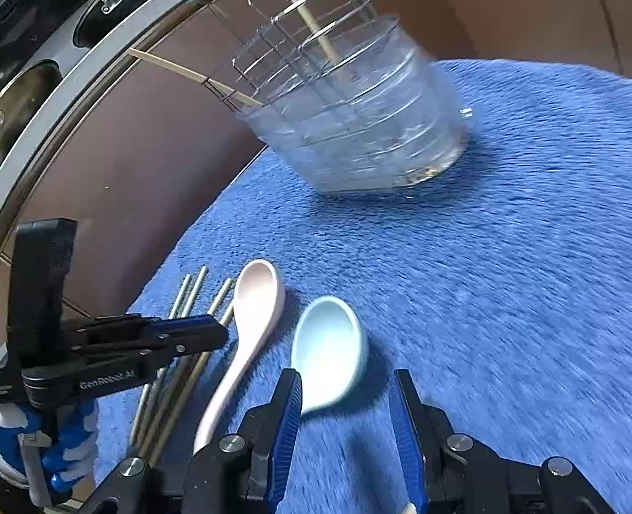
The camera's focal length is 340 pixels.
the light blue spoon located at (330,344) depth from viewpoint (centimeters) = 16.9
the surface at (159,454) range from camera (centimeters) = 22.3
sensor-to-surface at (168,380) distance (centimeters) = 27.4
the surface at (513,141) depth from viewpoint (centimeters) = 18.7
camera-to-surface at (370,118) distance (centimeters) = 18.3
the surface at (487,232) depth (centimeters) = 16.2
